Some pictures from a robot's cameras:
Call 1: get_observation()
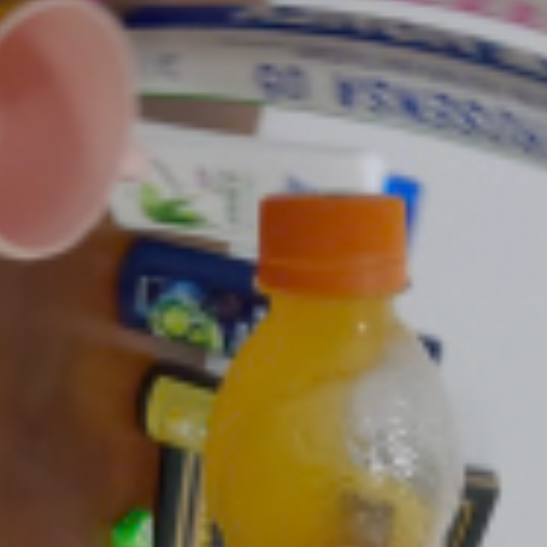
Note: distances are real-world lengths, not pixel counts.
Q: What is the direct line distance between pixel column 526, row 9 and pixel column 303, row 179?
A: 16.1 cm
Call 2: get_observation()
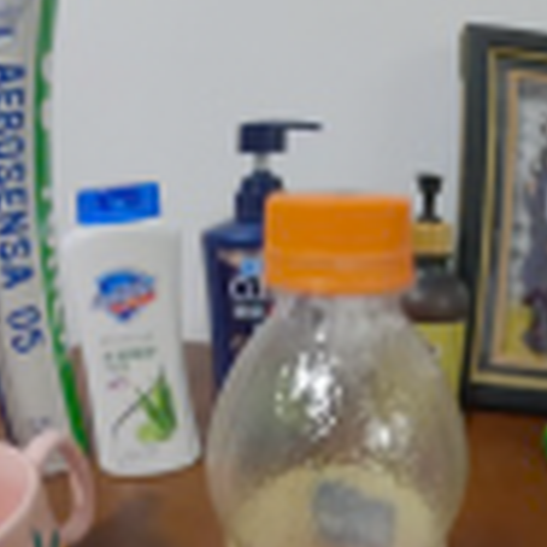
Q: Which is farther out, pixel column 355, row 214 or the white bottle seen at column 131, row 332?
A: the white bottle seen at column 131, row 332
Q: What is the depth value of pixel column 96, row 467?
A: 36.6 cm
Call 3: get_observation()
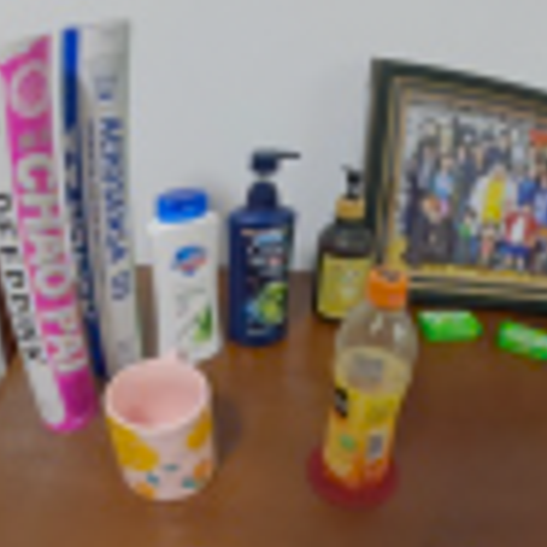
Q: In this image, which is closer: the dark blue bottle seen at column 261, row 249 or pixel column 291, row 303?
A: the dark blue bottle seen at column 261, row 249
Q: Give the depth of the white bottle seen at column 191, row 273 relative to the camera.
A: 56.6 cm
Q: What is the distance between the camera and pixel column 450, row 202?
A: 71.6 cm
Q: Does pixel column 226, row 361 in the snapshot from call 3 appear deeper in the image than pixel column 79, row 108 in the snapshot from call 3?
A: yes
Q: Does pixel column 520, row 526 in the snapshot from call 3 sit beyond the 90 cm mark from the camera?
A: no
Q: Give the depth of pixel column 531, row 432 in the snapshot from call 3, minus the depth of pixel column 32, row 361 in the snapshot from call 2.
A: 18.4 cm
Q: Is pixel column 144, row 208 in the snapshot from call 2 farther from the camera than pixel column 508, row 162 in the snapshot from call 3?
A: no
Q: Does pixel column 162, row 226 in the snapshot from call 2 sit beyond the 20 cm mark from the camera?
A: yes
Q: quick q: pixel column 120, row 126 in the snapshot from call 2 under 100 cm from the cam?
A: yes
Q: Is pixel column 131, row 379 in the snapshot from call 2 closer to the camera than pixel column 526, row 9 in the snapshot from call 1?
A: no
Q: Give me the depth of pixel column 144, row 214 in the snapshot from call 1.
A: 34.7 cm
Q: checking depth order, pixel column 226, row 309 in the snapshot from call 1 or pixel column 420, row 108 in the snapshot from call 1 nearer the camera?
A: pixel column 420, row 108 in the snapshot from call 1
